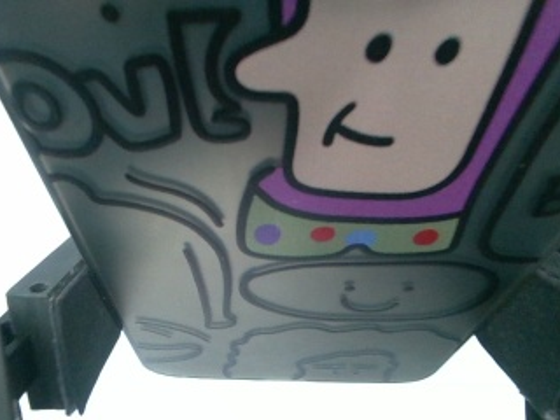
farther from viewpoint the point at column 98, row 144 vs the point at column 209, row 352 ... the point at column 209, row 352
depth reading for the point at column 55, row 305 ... 60mm
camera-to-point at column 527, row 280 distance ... 66mm
